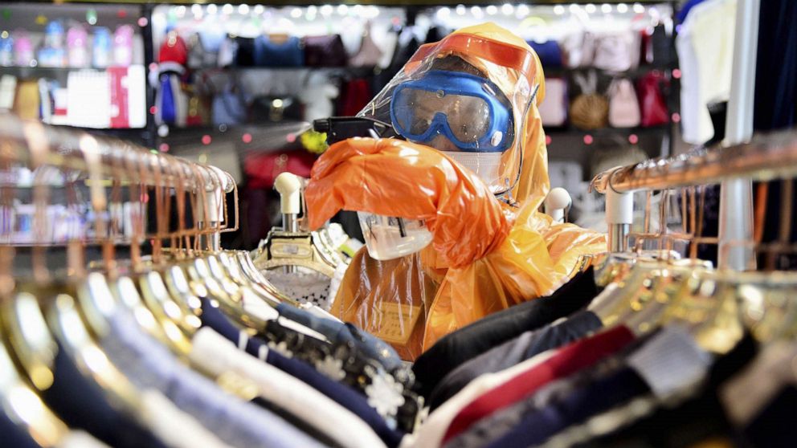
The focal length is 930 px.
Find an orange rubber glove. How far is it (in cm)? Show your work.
Location: (409, 194)
Endpoints: (316, 164), (510, 226)
Apparent span = sqrt((510 - 316)^2 + (226 - 164)^2) = 204 px
Physical span: about 26.3 cm
Distance from the camera = focal length * physical span / apparent span = 930 * 26.3 / 204 = 119.9 cm
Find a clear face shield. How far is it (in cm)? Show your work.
Location: (455, 120)
Endpoints: (377, 258), (499, 42)
Apparent span = sqrt((499 - 377)^2 + (258 - 42)^2) = 248 px
Physical span: about 38.5 cm
Distance from the camera = focal length * physical span / apparent span = 930 * 38.5 / 248 = 144.4 cm
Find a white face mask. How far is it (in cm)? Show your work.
Location: (480, 164)
Endpoints: (440, 151), (500, 176)
Apparent span = sqrt((500 - 440)^2 + (176 - 151)^2) = 65 px
Physical span: about 10.0 cm
Distance from the camera = focal length * physical span / apparent span = 930 * 10.0 / 65 = 143.1 cm
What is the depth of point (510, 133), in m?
1.43
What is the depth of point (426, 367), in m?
1.03
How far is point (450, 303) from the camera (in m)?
1.29
